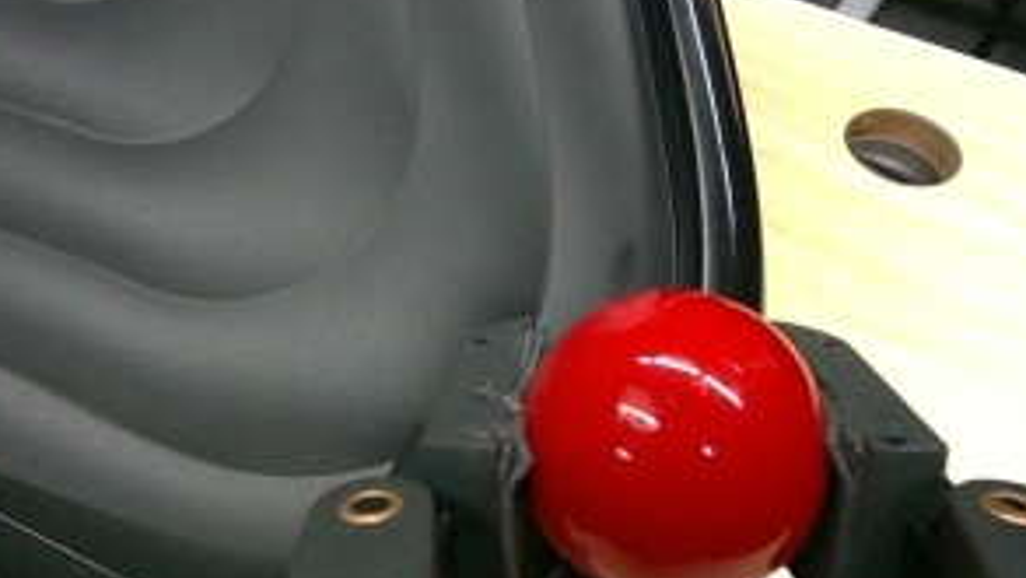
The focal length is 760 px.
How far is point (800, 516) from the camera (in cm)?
8.1
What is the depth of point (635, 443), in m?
0.079
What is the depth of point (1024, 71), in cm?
142.3
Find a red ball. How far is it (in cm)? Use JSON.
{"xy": [674, 418], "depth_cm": 7.9}
